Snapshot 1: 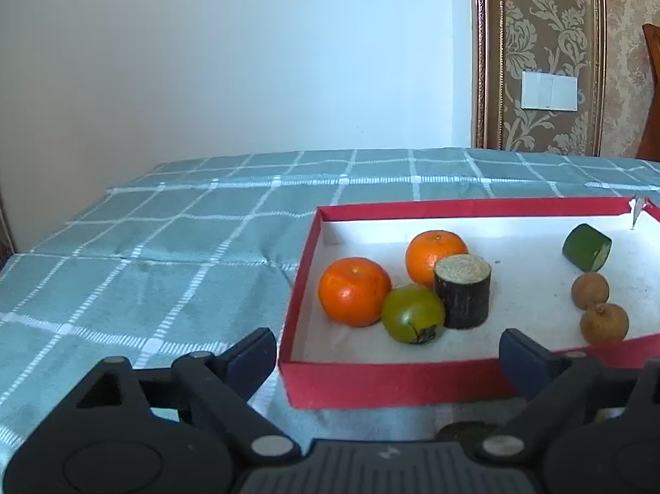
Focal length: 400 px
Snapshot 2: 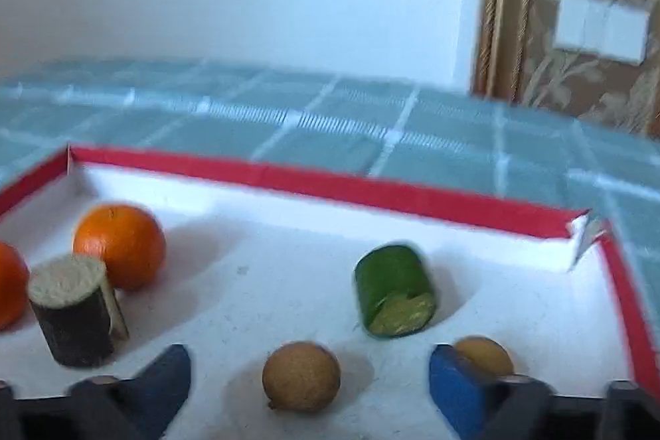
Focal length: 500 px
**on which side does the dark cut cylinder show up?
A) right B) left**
B) left

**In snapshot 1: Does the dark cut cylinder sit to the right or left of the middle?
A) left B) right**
B) right

